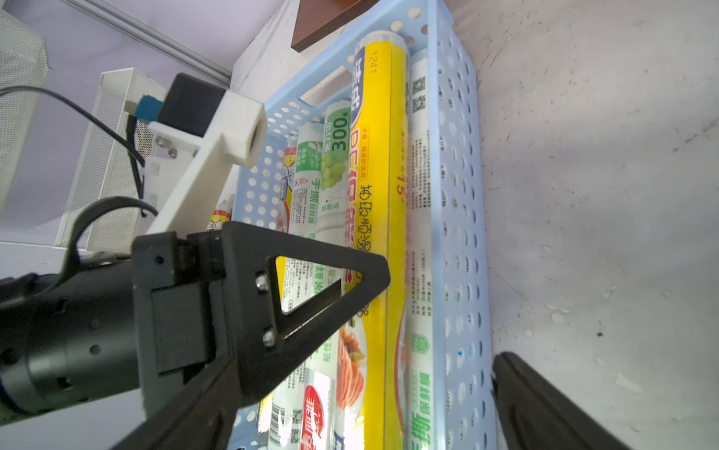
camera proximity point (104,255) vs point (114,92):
point (104,255)
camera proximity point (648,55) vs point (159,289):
point (159,289)
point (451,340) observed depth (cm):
12.9
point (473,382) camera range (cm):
14.7
